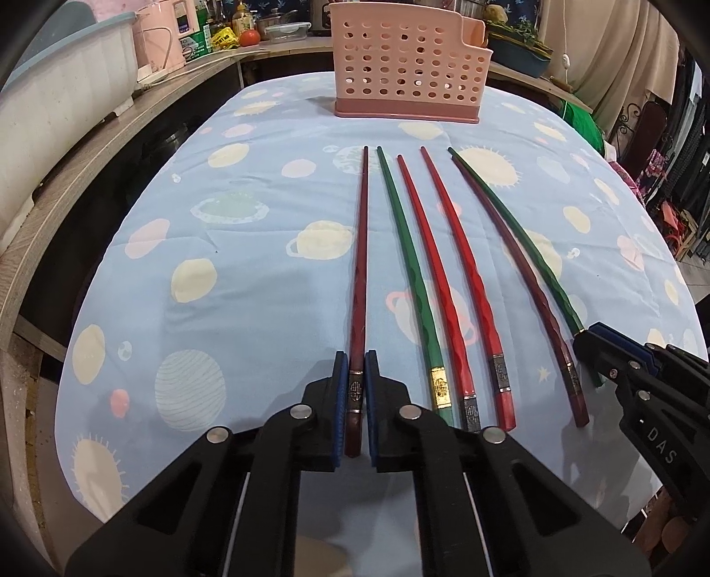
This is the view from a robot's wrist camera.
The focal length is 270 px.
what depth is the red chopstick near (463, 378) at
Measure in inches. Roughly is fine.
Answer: 5 inches
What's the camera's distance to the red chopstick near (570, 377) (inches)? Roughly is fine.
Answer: 5 inches
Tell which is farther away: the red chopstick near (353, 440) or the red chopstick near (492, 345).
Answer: the red chopstick near (492, 345)
